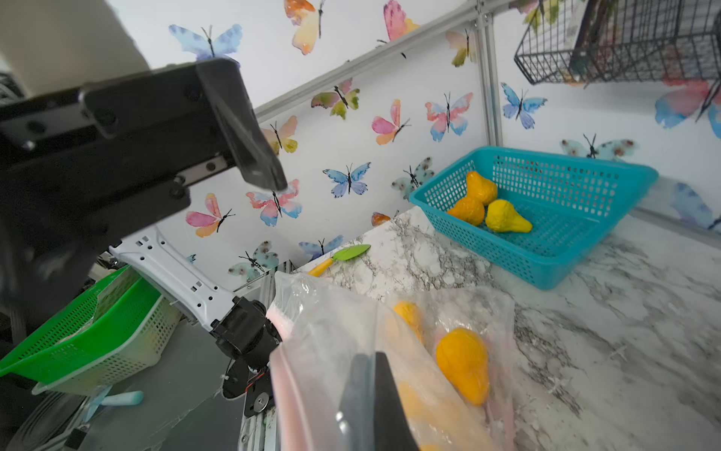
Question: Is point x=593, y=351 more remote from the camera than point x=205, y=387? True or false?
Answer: false

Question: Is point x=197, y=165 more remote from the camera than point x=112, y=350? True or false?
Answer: false

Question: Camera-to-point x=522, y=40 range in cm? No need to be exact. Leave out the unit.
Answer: 57

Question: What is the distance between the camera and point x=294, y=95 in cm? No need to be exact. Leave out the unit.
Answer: 59

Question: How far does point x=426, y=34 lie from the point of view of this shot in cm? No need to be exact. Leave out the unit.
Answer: 61

